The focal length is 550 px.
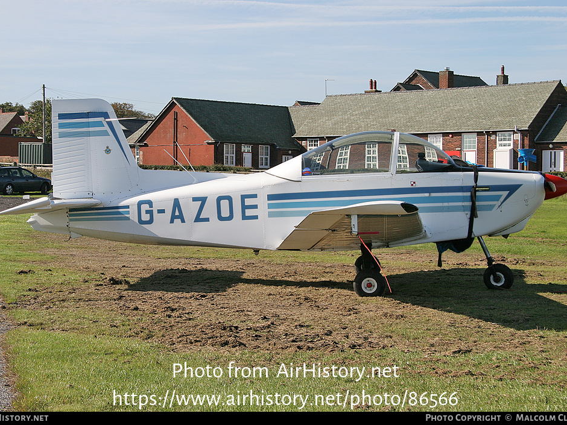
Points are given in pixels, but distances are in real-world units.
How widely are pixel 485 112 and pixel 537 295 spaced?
37.2 m

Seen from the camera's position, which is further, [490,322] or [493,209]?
[493,209]

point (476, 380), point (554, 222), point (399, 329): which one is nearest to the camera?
point (476, 380)

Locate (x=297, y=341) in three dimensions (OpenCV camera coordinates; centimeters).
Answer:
(16, 149, 634)

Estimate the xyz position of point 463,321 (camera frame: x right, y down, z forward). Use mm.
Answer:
(2378, 1434, 7262)

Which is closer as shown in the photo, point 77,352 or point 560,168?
point 77,352

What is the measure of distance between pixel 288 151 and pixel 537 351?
4536 centimetres

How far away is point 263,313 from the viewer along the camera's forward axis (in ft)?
25.1

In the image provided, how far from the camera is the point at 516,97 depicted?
141ft

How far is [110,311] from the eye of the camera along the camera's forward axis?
25.1 feet

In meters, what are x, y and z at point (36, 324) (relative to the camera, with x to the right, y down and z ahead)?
(-3.09, 1.40, 6.90)

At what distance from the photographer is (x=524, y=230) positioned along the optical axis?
17.0 m

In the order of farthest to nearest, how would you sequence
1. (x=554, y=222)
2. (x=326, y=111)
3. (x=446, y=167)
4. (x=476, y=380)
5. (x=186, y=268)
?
1. (x=326, y=111)
2. (x=554, y=222)
3. (x=186, y=268)
4. (x=446, y=167)
5. (x=476, y=380)

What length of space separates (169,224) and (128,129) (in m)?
68.1

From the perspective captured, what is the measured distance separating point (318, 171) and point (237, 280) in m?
2.64

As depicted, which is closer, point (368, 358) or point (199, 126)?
point (368, 358)

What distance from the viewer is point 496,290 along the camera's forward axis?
9.13 m

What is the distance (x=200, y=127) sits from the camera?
47.1 metres

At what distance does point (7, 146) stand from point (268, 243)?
7974 centimetres

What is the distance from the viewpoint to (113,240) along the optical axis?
974cm

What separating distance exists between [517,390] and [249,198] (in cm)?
539

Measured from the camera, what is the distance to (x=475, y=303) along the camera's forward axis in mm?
8248

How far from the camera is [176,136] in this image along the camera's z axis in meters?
49.3
